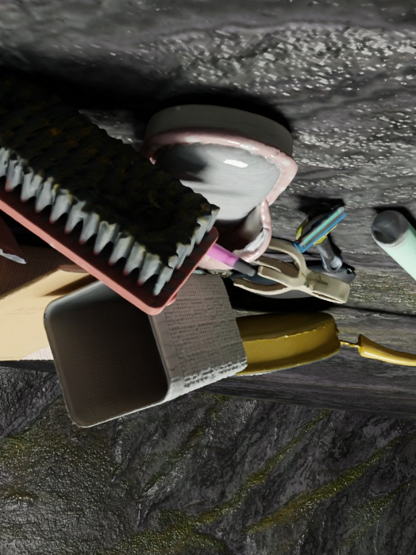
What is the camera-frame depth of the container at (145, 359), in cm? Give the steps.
Opposite edges: (55, 367), (232, 310)
Real size parallel to the image plane ~ 13.5 cm
Size in the image = sqrt((232 - 55)**2 + (367 - 310)**2) = 186 px
Focal length ~ 730 px
Distance from the camera = focal length * real size / size in the image = 730 * 13.5 / 186 = 53.0 cm
